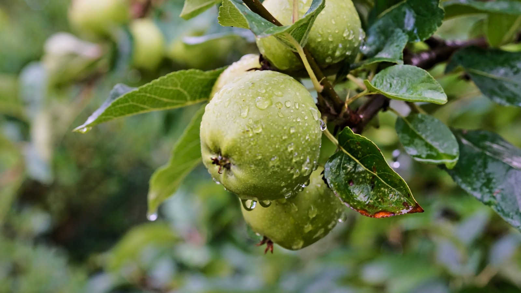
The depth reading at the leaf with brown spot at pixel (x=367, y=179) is 11.0 inches.
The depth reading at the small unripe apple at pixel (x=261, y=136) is 10.3 inches.
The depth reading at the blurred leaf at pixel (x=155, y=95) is 12.7 inches.
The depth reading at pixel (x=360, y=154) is 11.0 inches.
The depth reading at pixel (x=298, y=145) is 10.4 inches.
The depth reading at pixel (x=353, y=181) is 11.1 inches.
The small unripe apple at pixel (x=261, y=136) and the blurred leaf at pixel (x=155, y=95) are 3.3 inches apart.
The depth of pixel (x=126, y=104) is 12.5 inches.
